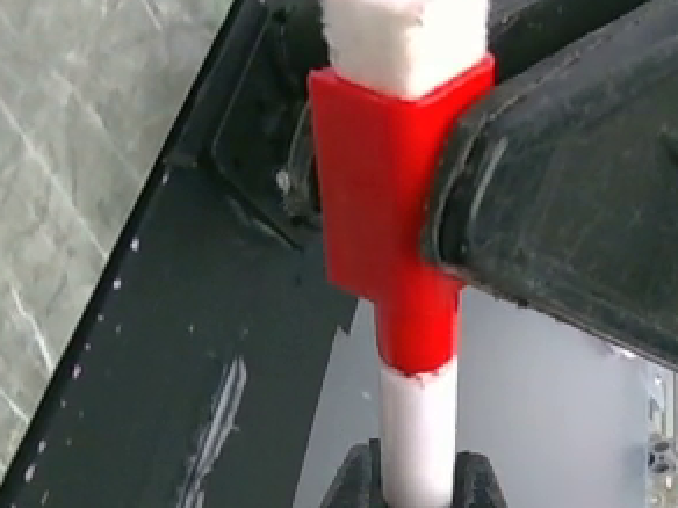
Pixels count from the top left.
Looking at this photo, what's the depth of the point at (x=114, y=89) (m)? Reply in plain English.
It's 0.399 meters away.
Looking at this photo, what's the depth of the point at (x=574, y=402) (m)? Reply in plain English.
It's 0.657 meters away.
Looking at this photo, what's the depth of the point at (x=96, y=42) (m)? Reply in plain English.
It's 0.397 meters away.
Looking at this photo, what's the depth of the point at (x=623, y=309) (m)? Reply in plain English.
It's 0.102 meters away.
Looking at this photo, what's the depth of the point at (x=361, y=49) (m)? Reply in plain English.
It's 0.078 meters away.
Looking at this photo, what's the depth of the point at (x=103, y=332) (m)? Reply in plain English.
It's 0.353 meters away.
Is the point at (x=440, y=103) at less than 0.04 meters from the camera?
no
